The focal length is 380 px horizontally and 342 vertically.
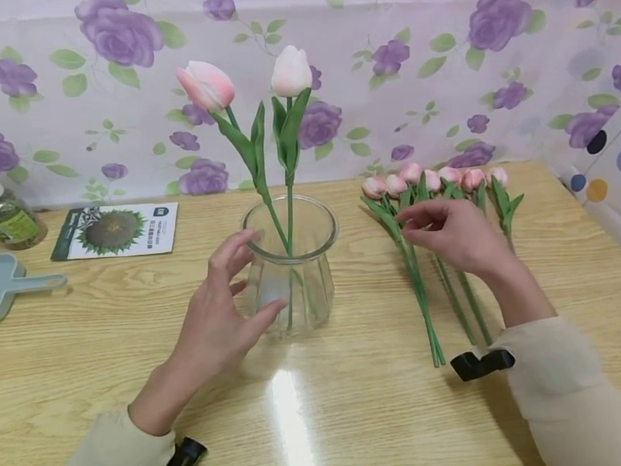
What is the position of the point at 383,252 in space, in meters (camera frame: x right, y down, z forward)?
(0.106, 0.032, 0.565)

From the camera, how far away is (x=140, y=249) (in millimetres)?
538

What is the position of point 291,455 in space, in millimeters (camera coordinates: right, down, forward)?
(-20, 254, 380)

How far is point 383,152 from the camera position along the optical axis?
64.1cm

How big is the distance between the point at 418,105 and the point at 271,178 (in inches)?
10.53

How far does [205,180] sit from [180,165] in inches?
1.89

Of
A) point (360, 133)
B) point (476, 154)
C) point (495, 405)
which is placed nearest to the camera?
point (495, 405)

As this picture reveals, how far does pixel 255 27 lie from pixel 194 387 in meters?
0.438

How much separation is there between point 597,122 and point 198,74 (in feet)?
2.045

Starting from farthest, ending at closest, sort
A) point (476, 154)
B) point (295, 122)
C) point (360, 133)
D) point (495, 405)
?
point (476, 154) → point (360, 133) → point (495, 405) → point (295, 122)

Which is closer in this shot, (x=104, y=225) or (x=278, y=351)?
(x=278, y=351)

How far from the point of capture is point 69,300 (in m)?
0.484

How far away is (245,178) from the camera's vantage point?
2.075 ft

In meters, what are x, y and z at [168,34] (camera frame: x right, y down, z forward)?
(-0.163, -0.252, 0.433)

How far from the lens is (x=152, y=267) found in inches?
20.59

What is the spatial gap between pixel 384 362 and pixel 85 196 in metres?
0.518

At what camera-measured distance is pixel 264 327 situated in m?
0.364

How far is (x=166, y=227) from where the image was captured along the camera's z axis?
0.566 metres

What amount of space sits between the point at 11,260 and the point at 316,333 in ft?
1.409

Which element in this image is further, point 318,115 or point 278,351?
point 318,115

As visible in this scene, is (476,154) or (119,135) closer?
(119,135)

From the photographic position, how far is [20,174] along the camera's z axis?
1.720ft

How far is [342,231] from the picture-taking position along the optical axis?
58.7 centimetres
